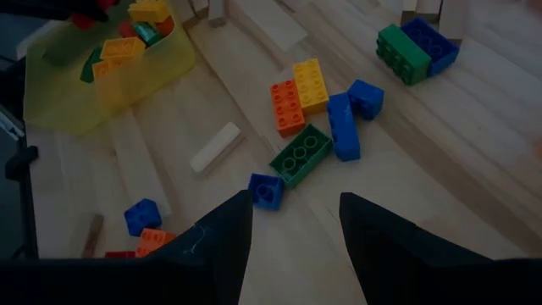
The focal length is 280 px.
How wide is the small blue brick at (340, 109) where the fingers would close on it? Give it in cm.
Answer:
about 2.4 cm
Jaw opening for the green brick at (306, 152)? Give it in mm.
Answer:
about 36 mm
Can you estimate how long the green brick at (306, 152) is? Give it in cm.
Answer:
about 6.3 cm
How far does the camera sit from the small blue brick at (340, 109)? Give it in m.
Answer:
about 0.281 m
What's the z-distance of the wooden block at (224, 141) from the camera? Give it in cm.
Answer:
about 32.9 cm
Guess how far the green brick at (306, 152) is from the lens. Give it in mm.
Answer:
about 286 mm
